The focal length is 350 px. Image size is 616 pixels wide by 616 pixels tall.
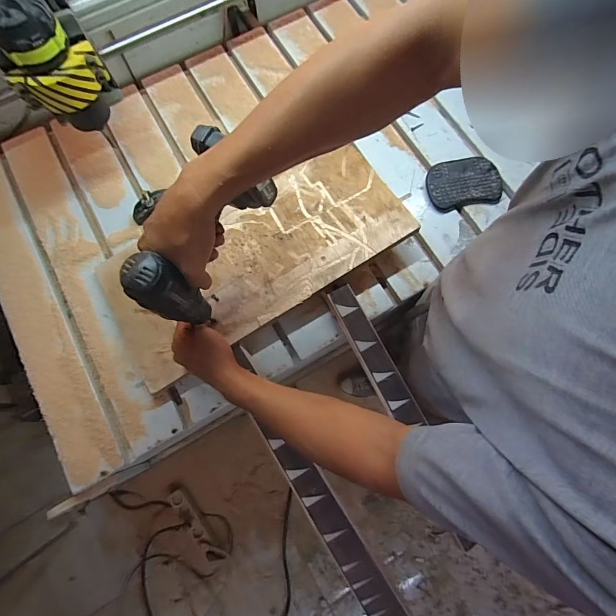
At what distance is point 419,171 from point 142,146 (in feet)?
1.813

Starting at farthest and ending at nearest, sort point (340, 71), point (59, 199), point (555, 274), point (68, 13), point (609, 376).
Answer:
point (59, 199), point (68, 13), point (340, 71), point (555, 274), point (609, 376)

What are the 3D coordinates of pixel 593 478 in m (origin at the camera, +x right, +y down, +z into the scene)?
(0.151, 0.091, 0.184)

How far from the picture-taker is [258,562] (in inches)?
47.08

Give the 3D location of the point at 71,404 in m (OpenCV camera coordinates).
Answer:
(-0.393, 0.160, 0.576)

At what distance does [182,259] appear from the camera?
359 millimetres

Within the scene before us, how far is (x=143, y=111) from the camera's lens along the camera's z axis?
2.357 ft

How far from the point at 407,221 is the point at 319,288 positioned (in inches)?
7.22

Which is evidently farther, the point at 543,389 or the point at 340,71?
the point at 340,71

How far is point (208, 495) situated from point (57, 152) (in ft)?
3.748

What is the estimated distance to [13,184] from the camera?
688 mm

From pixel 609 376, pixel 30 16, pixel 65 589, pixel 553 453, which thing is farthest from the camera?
pixel 65 589

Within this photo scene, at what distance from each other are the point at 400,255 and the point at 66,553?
1.508 metres

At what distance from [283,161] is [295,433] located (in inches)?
11.14

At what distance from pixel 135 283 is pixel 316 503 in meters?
0.431

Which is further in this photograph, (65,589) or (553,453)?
(65,589)

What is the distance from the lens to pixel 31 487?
1310 mm

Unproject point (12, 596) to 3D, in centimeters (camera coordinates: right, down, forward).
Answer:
(-96.4, 94.0, 113.0)

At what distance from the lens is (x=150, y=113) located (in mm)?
721

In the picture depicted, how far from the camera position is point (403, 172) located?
0.681m

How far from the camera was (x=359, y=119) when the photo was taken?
301mm

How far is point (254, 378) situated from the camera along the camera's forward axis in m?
0.453

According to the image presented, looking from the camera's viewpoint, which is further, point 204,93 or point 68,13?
point 204,93
